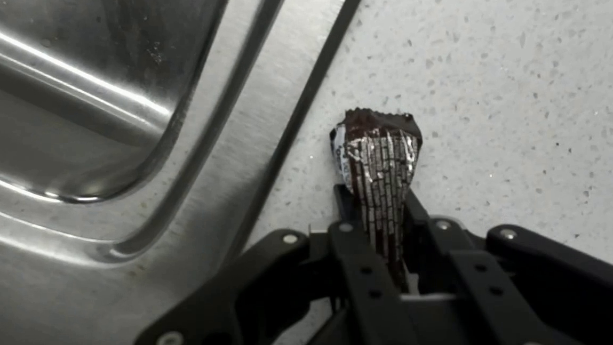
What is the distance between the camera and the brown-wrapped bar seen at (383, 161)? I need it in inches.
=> about 5.9in
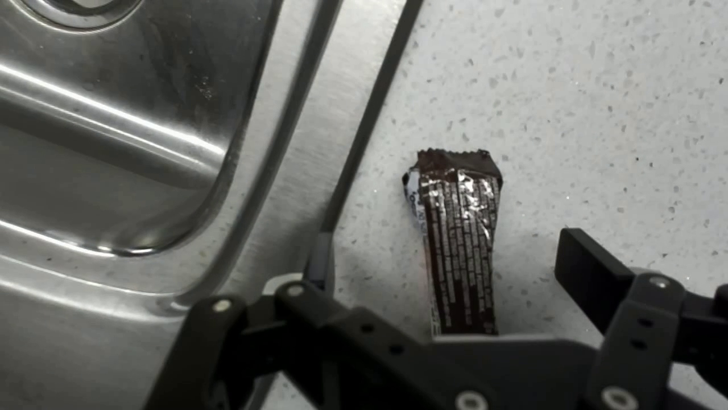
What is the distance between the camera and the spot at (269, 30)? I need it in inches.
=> about 6.6in
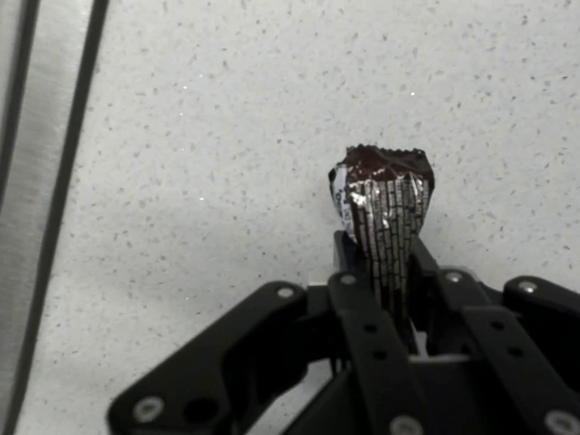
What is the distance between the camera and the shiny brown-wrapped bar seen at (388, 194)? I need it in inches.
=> about 5.8in
